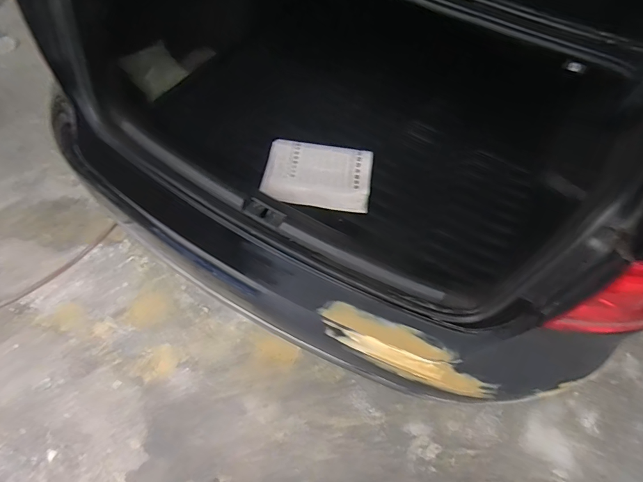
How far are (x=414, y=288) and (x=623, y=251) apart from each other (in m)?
0.36

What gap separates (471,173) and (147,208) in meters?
0.94

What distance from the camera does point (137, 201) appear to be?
1.23 metres

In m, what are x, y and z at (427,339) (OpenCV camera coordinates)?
(0.209, 0.193, 0.771)

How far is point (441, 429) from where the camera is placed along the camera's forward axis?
1258 millimetres

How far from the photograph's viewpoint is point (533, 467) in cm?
120.7

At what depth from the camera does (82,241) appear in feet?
5.38

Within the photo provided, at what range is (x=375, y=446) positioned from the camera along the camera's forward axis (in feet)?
4.12

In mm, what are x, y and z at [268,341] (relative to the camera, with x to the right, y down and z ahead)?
(-182, 351, 1421)

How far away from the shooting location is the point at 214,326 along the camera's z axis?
4.732 feet

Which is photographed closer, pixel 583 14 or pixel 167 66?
pixel 583 14

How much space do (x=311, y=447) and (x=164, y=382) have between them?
0.53m

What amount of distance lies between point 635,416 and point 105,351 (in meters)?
1.79

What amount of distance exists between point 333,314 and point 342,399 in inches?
25.76

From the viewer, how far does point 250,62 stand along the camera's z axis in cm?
130.9

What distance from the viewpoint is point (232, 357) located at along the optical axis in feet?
4.56

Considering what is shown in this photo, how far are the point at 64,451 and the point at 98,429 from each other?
9.9cm

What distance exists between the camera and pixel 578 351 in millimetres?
744

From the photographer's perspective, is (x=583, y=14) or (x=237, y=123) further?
(x=237, y=123)

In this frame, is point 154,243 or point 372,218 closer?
point 372,218

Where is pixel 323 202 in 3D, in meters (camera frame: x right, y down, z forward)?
(0.008, -0.105, 1.090)
